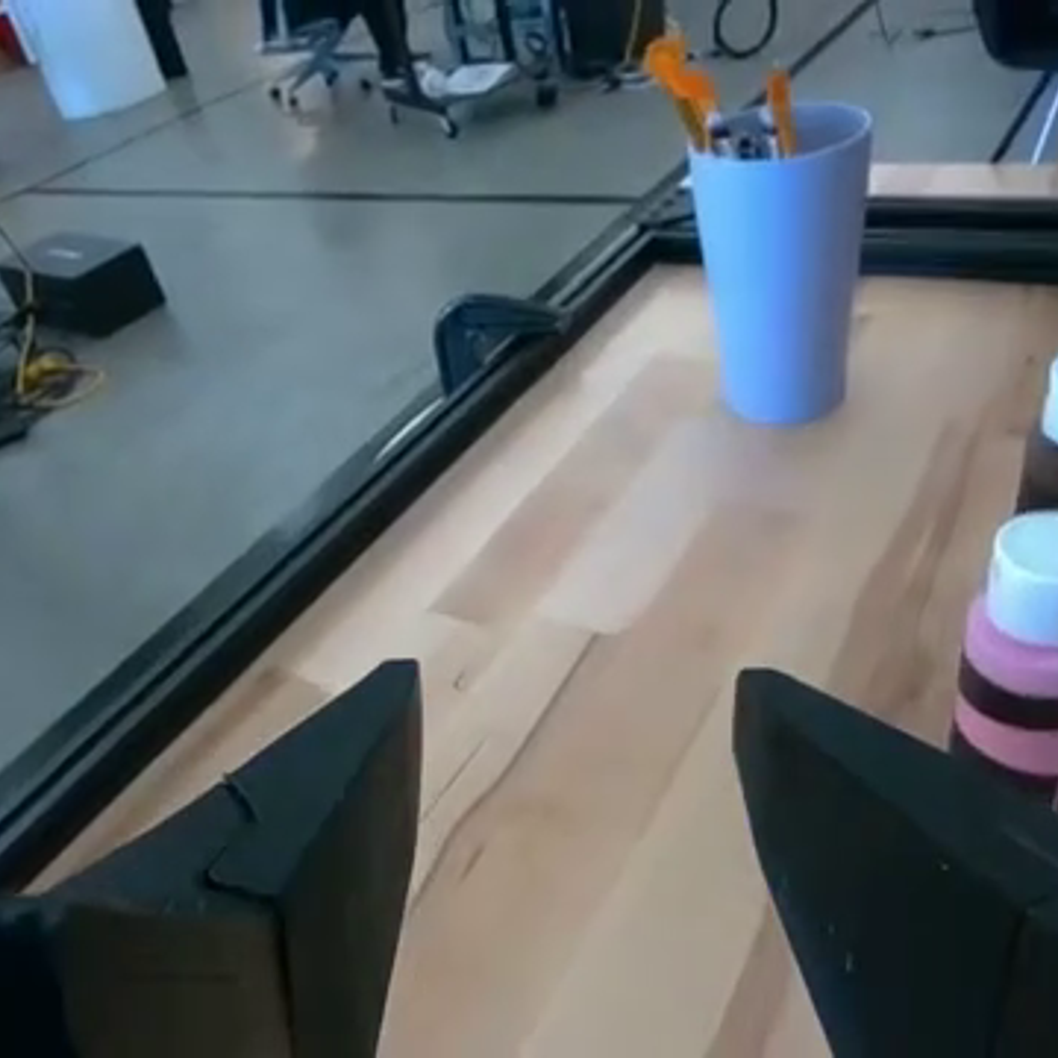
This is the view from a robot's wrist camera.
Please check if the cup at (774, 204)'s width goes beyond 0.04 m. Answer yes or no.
Yes
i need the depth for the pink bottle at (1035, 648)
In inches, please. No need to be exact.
About 9 in
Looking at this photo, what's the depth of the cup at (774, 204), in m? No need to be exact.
About 0.39 m
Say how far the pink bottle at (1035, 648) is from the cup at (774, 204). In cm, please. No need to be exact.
About 23 cm
